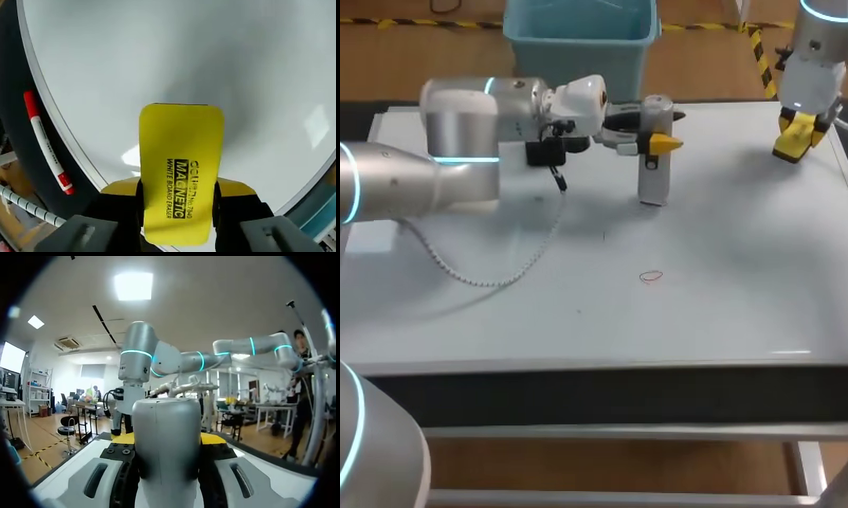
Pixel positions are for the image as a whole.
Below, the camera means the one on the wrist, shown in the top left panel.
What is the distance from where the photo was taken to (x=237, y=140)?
153 mm

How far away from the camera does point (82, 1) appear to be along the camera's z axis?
0.459 ft

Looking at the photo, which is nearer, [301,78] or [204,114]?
[204,114]

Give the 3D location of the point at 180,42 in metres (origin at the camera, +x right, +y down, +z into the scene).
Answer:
(0.012, -0.079, 0.142)

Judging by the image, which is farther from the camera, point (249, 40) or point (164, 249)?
point (164, 249)

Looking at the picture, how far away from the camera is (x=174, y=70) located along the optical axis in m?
0.147

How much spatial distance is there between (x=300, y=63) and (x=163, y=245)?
11.13 inches

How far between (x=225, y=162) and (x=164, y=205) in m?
0.087

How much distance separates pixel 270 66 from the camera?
5.49 inches

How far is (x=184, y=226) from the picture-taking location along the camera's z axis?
95 mm

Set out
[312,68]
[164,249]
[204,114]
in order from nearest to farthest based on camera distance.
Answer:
[204,114] → [312,68] → [164,249]

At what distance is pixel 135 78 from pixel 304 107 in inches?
7.49

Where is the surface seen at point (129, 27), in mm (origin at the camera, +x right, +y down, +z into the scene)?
(-41, -98, 143)

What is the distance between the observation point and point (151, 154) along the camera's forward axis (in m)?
0.090

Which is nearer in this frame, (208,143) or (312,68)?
(208,143)

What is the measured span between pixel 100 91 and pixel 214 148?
12.4 cm

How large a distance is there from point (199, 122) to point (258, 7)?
0.162m

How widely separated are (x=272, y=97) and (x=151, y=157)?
0.136 meters

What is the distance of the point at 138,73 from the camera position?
0.149 m

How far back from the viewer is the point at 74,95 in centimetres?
15.6

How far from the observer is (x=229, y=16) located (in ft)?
0.442

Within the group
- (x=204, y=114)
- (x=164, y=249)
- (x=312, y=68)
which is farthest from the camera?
(x=164, y=249)

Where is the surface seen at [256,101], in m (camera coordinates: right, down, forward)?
(0.087, -0.023, 0.146)
